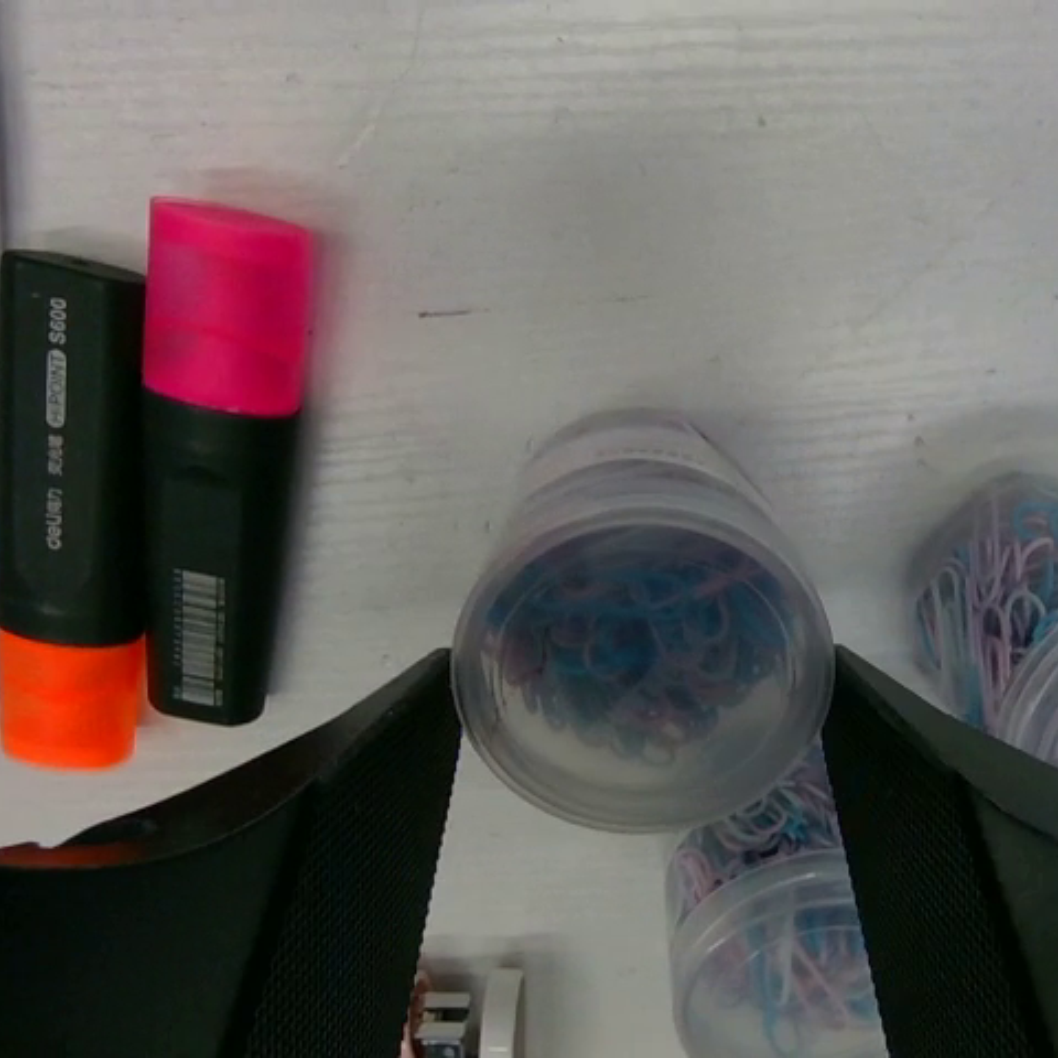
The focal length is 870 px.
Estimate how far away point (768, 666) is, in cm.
13.6
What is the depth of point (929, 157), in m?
0.152
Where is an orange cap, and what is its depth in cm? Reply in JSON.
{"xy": [71, 704], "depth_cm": 17.7}
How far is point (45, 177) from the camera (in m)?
0.149
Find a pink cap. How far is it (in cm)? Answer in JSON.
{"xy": [228, 309], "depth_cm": 14.5}
